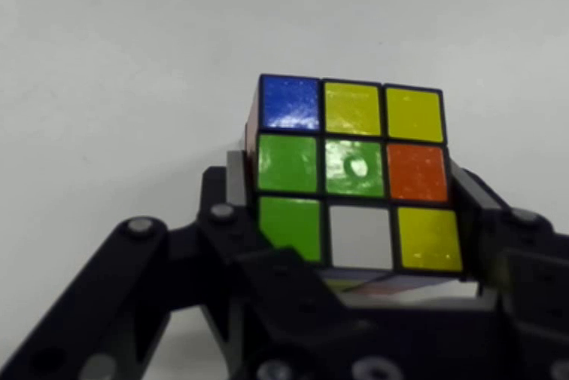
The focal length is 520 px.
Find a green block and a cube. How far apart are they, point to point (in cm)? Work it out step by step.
Green block: pixel (287, 152), depth ≈ 14.6 cm
Cube: pixel (427, 224), depth ≈ 14.2 cm
Gap across the image ≈ 4.3 cm
Depth gap = 14.6 − 14.2 = 0.4 cm
Total distance = √(gap across the image² + depth gap²) = √(4.3² + 0.4²) = 4.3 cm
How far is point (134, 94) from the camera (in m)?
0.194
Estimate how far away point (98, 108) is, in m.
0.191
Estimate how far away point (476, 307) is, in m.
0.096
